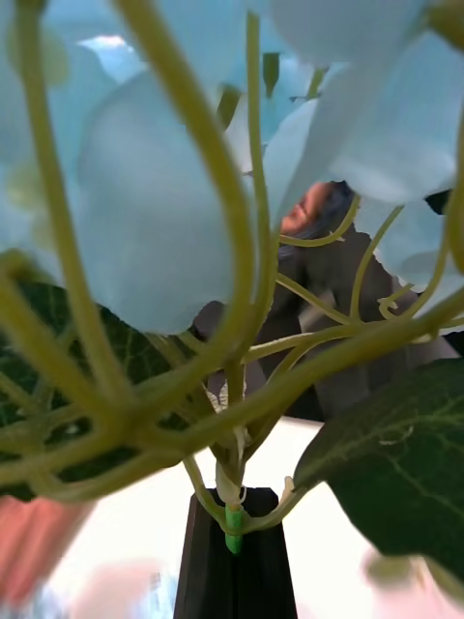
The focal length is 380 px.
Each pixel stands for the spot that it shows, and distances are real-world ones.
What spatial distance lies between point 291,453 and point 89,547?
372 millimetres

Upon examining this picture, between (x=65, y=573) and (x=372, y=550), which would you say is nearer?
(x=372, y=550)

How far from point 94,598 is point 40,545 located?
0.565ft

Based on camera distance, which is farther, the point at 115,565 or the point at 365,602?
the point at 115,565

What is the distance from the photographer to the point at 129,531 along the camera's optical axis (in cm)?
58.6

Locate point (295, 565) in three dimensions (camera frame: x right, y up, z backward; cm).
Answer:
(7.6, -28.5, -42.1)

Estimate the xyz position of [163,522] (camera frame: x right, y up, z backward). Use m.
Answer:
(-0.094, -0.315, -0.560)

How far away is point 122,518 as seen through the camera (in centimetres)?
61.1

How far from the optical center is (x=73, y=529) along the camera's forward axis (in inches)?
25.76

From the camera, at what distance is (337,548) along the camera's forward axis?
40.8 cm

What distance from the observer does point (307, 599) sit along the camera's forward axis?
15.39 inches

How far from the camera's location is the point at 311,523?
44.2cm

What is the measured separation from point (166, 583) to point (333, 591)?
0.22 metres

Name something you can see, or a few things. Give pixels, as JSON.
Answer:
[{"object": "blue flower", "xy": [145, 214]}]

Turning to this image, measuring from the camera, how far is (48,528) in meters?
0.66

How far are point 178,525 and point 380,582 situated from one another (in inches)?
11.22

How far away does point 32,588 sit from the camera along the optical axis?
0.61 meters
